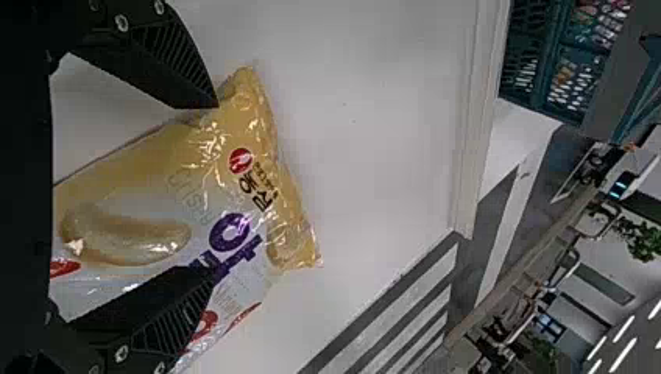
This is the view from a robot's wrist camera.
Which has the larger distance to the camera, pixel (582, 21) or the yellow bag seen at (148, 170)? Pixel (582, 21)
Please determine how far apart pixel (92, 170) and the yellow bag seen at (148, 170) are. 31 mm
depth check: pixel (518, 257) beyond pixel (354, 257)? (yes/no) Yes
